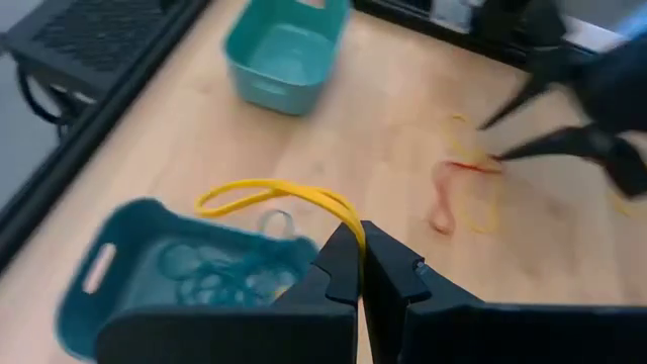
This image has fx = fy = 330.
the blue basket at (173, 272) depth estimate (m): 0.26
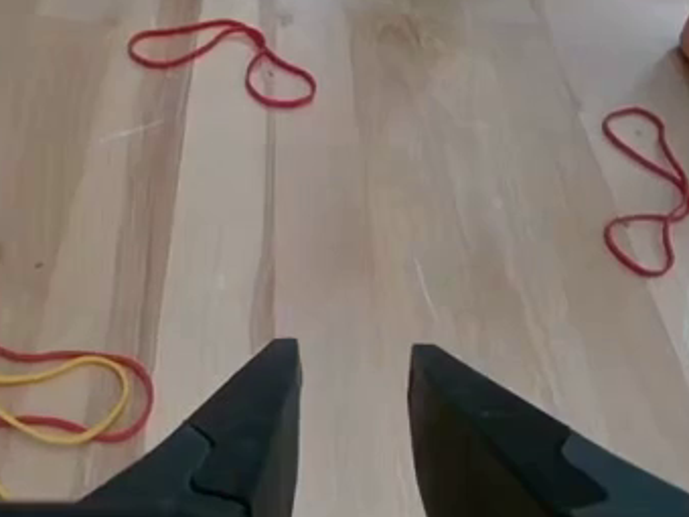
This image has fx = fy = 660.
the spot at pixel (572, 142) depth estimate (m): 0.39
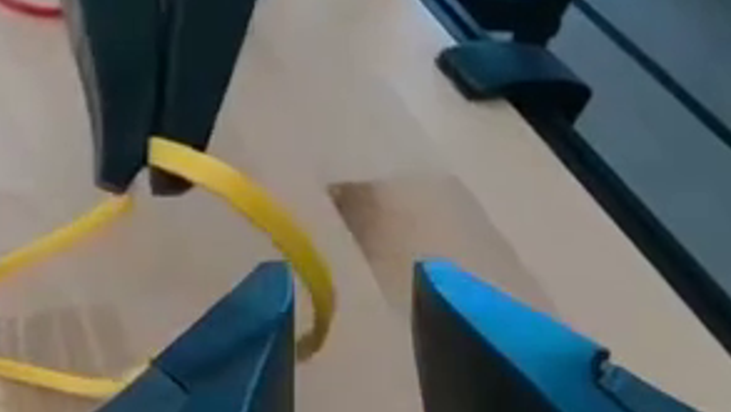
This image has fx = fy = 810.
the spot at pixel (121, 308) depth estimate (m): 0.18
